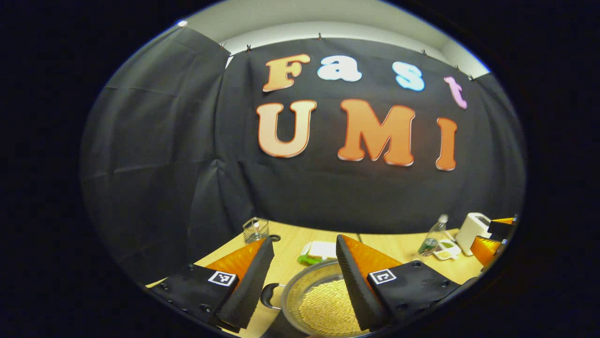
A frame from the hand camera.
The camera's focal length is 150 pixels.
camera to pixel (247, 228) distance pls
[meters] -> 0.509
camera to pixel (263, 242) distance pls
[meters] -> 0.131
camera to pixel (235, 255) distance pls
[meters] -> 0.100
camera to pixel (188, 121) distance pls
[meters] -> 0.607
